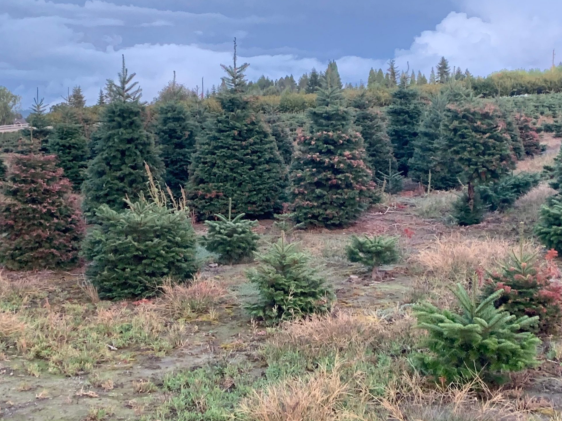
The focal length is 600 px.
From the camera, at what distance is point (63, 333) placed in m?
6.64

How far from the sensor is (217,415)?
14.7 feet

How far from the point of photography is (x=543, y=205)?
10.7 meters

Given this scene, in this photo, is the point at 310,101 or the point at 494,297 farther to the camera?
the point at 310,101

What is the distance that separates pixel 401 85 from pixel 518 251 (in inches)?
831

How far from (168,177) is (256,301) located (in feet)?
41.5

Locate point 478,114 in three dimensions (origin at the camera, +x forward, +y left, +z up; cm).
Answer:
(1551, -507, 247)

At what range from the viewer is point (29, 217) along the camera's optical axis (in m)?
10.6

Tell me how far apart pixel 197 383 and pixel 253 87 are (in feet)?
63.2

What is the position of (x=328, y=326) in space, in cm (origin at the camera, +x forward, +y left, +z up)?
(615, -48, -118)

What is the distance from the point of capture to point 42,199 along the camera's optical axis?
10.8 m

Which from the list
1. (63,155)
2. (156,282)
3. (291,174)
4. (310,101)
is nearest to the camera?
(156,282)

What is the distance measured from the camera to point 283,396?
174 inches

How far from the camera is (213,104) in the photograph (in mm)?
39236

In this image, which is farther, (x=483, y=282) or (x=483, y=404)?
(x=483, y=282)

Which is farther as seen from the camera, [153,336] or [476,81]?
[476,81]

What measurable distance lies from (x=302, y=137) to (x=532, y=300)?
10006 mm

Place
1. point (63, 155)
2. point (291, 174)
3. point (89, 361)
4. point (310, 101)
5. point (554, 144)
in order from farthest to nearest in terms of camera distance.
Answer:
point (310, 101)
point (554, 144)
point (63, 155)
point (291, 174)
point (89, 361)

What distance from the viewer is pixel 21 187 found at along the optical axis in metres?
10.7

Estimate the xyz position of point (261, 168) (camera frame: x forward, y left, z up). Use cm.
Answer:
(1656, 54, 117)

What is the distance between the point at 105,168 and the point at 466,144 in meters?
9.10

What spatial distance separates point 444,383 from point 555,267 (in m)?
2.98

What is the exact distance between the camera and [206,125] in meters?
17.7
